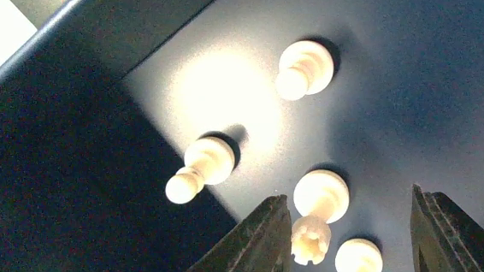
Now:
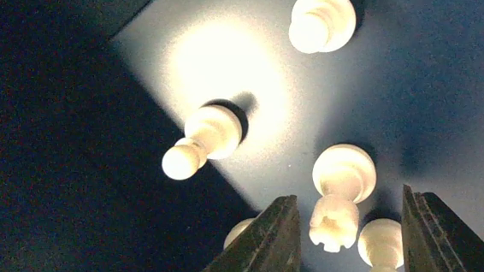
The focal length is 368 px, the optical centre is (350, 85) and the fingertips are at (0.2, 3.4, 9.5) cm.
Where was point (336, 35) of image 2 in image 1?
[316, 82]
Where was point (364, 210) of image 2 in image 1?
[338, 231]
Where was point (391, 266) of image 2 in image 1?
out of view
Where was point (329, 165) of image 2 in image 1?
[308, 188]
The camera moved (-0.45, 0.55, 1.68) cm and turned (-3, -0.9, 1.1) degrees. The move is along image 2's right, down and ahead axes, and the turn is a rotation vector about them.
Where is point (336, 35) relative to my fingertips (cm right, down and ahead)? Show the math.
Match in image 1: (316, 82)
Lens distortion: small
With the camera's turn undone = (316, 82) rotated by (3, 0.9, -1.1) degrees = (322, 63)
Shift in y = 63 - 35 = 28 px
Pixels from centre = 63 - 85 = -22 px
Depth = (focal length * move down - pixels from centre * move ahead) / shift = (368 * 0.55 - (-22) * 1.68) / 28 = (202.4 - (-36.96)) / 28 = 239.36 / 28 = 8.5 cm
Right of the camera = (x - centre x) * depth / focal length = (336 - 350) * 8.5 / 368 = -0.3 cm
Down from the camera = (y - centre y) * depth / focal length = (35 - 85) * 8.5 / 368 = -1.2 cm
From the fingertips = (right, down, depth) - fingertips = (-0.3, -1.2, 8.5) - (0.2, 3.4, 9.5) = (-0.5, -4.6, -1.0) cm
Would the fingertips close on that exact spot? no
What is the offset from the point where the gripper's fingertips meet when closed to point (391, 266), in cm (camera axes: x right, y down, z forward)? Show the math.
Match in image 1: out of view, so can't triangulate
Estimated depth ≈ 10.1 cm
Right of the camera = (x - centre x) * depth / focal length = (391 - 350) * 10.1 / 368 = 1.1 cm
Down from the camera = (y - centre y) * depth / focal length = (266 - 85) * 10.1 / 368 = 5.0 cm
From the fingertips = (right, down, depth) - fingertips = (1.1, 5.0, 10.1) - (0.2, 3.4, 9.5) = (0.9, 1.6, 0.6) cm
Would the fingertips close on that exact spot? maybe
